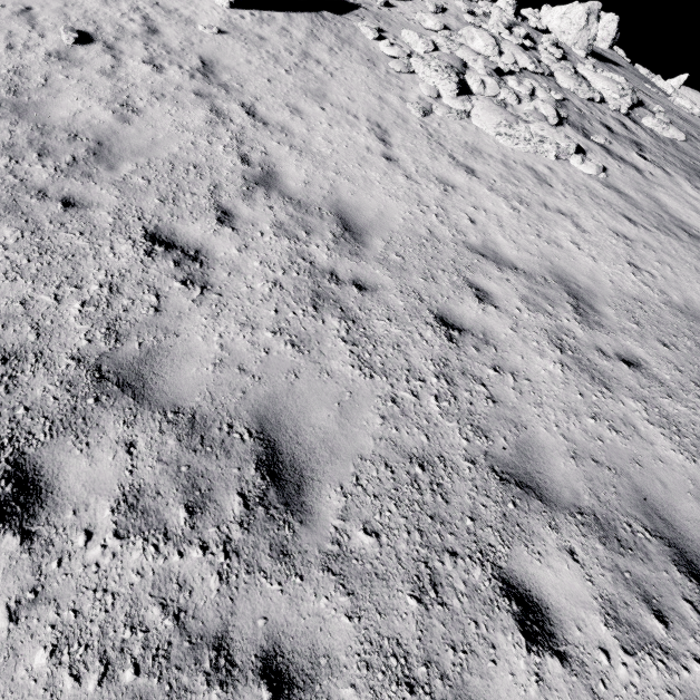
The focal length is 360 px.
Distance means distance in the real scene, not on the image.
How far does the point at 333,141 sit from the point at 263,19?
258 inches

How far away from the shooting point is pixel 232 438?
3.34m

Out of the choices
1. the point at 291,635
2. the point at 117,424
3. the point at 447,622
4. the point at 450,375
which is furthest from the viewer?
the point at 450,375

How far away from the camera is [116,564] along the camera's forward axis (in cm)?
256

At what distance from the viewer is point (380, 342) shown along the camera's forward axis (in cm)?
454

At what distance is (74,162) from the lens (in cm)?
539

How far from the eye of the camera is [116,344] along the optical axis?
372 centimetres

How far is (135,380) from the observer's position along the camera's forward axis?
3.51m

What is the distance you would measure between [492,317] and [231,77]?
26.3ft

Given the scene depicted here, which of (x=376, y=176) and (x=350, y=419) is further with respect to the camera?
(x=376, y=176)

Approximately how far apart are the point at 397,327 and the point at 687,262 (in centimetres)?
768

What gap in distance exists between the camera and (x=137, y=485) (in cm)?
292

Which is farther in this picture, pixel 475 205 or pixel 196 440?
pixel 475 205

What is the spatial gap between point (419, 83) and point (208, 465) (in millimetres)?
12172

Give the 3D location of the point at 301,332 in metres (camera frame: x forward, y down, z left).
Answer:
(4.36, -0.21, 0.59)

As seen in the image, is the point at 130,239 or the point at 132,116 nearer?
the point at 130,239

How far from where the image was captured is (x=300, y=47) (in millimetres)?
10159

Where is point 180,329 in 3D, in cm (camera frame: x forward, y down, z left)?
(402, -23, 192)

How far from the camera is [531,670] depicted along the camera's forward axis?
8.86 feet

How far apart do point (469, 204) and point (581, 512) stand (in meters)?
5.98

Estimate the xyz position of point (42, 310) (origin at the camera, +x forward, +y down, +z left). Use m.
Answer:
(3.78, -0.42, 3.27)

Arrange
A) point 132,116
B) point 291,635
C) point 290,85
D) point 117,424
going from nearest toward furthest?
point 291,635 < point 117,424 < point 132,116 < point 290,85

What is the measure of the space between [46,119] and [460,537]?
862cm
